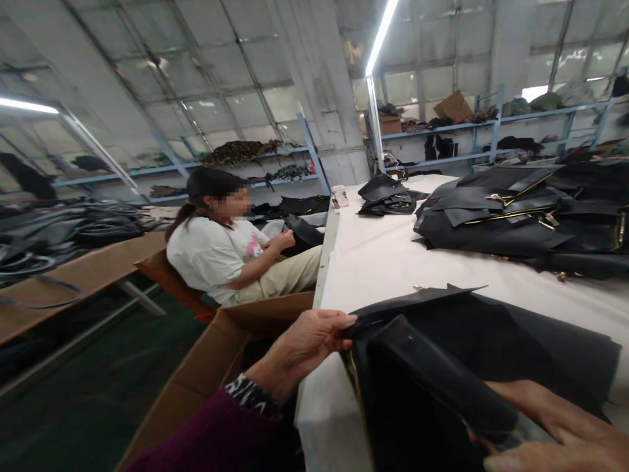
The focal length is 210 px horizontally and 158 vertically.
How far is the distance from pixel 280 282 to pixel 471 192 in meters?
0.862

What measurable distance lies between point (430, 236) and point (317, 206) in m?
1.700

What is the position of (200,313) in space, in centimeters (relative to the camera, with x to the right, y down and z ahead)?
(-52.6, 49.8, 117.3)

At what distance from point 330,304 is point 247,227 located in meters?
0.834

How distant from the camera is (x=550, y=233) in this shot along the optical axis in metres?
0.352

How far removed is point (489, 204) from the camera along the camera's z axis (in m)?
0.495

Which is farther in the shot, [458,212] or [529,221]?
[458,212]

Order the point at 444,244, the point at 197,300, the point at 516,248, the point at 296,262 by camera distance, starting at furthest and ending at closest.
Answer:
the point at 197,300
the point at 296,262
the point at 444,244
the point at 516,248

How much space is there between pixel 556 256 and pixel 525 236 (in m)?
0.083

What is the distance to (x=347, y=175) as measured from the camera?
3568 millimetres

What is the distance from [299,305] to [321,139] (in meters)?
3.507

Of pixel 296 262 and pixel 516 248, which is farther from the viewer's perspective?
pixel 296 262

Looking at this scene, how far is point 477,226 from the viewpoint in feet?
1.585

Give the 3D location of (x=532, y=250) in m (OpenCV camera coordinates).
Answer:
(0.497, 0.044, 0.368)

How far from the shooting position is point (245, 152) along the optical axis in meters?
3.706

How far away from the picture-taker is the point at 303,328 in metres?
0.234

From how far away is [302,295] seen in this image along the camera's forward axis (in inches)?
33.86

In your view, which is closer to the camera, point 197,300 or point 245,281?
point 245,281

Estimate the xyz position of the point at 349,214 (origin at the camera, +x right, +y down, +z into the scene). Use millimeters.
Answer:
(202, -164, 1177)

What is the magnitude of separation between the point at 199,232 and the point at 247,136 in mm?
3936

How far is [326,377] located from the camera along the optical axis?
0.312m

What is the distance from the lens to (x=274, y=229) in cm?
207.7

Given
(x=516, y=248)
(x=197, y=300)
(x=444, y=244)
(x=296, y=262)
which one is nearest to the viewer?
(x=516, y=248)
